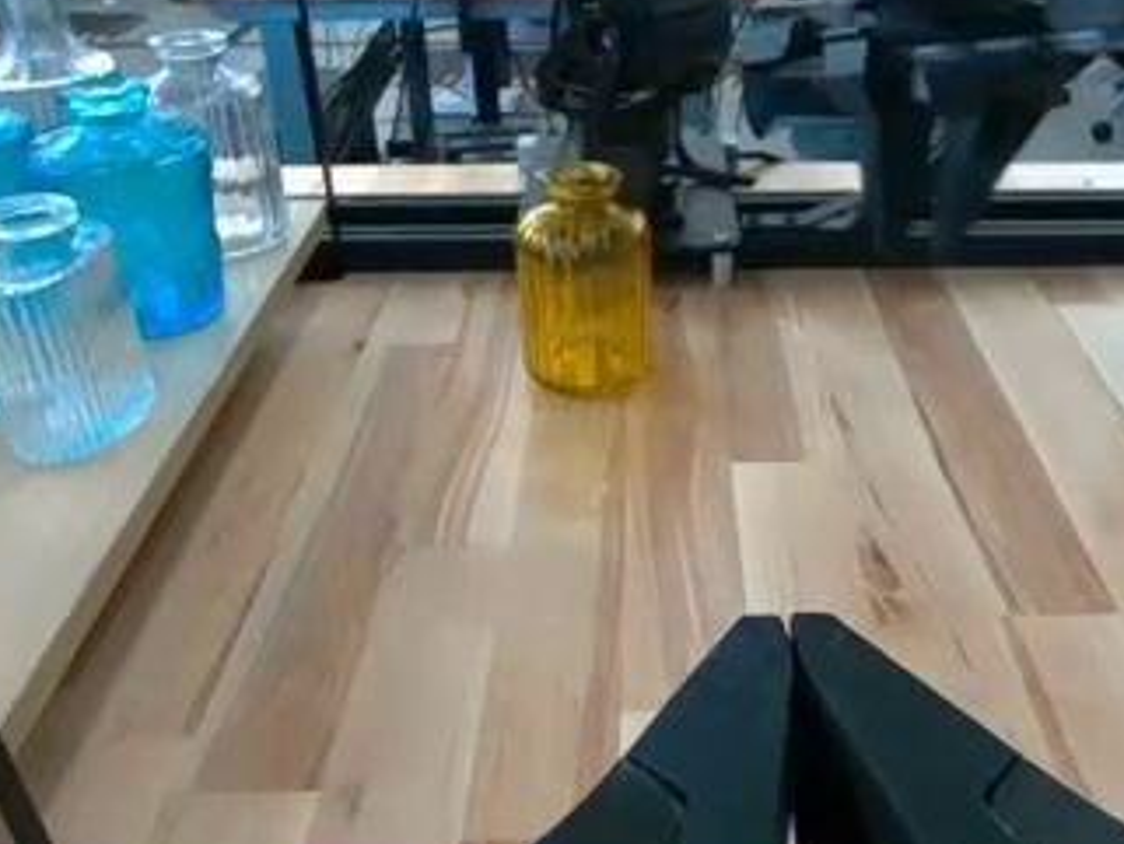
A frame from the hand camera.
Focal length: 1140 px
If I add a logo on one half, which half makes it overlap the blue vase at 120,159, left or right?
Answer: left
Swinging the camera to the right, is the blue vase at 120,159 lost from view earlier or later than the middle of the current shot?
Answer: earlier
